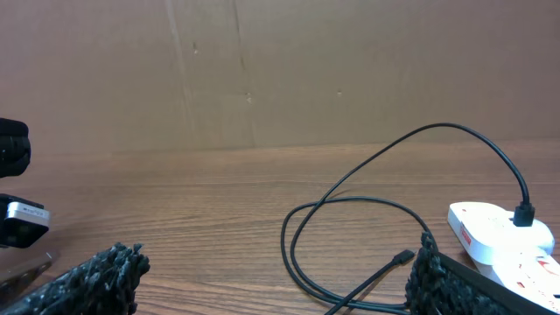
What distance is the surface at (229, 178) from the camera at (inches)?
21.2
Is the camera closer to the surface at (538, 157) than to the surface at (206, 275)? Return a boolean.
false
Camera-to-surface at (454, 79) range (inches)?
21.2
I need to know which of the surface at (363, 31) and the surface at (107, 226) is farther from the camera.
surface at (363, 31)
